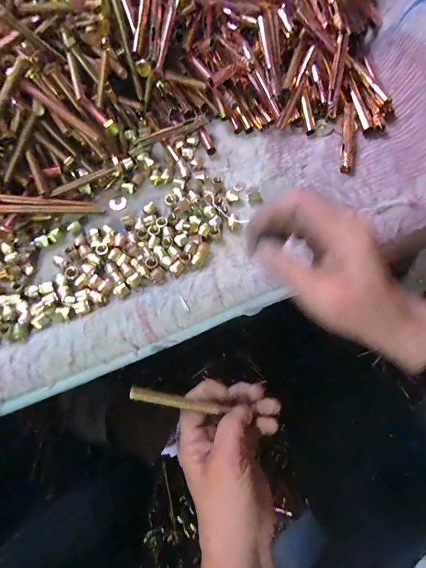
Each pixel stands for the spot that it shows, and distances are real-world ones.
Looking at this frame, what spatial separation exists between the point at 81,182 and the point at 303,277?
272mm

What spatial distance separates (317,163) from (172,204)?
0.535 feet

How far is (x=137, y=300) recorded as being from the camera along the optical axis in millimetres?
276

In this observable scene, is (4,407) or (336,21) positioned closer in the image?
(4,407)

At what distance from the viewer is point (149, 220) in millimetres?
305

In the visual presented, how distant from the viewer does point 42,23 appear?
0.326m

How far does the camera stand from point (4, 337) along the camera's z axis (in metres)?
0.265

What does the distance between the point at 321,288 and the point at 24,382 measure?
255mm

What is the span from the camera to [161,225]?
30.2 cm

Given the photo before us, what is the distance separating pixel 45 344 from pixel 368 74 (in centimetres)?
44.7

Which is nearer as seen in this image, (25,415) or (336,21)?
(336,21)

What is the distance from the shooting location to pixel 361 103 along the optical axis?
0.332 m

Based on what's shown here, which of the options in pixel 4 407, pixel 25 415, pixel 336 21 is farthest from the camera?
pixel 25 415

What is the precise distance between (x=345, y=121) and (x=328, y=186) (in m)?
0.088

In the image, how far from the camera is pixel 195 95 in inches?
14.10

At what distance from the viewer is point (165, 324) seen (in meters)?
0.268

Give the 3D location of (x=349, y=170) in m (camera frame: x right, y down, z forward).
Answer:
(0.143, -0.119, 0.310)

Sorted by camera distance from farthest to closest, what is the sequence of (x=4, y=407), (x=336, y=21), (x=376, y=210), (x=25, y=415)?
(x=25, y=415), (x=336, y=21), (x=376, y=210), (x=4, y=407)

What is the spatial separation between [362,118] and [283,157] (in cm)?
9.4

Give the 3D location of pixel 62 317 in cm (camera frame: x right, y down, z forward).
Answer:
(-13.9, 3.1, 27.2)

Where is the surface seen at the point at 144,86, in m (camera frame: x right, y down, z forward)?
(-0.082, -0.238, 0.354)

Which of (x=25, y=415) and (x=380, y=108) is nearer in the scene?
(x=380, y=108)

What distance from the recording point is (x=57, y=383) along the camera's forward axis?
26.0 cm
